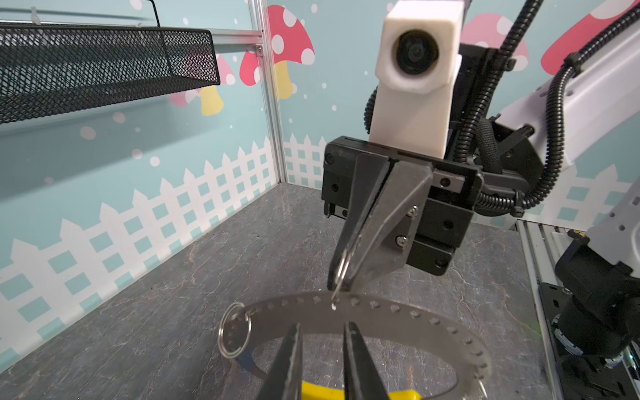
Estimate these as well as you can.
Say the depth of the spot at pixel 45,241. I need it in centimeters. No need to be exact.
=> roughly 42 centimeters
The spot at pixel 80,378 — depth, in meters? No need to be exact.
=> roughly 0.36 meters
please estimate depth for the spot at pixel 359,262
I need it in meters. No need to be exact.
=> roughly 0.11 meters
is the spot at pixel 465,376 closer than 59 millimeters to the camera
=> no
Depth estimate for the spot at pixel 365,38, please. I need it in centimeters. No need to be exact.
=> roughly 60 centimeters
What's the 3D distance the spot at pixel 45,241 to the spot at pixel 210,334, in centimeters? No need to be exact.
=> roughly 32 centimeters
